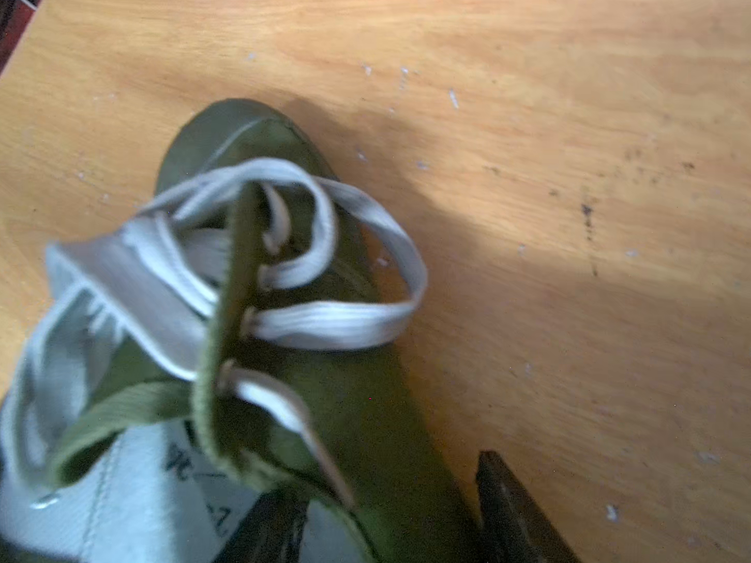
Looking at the image, is the green shoe situated on the gripper's left or right?
Answer:
left
I want to know how far the green shoe is from the camera. Report lengths in mm.
Answer:
about 75 mm
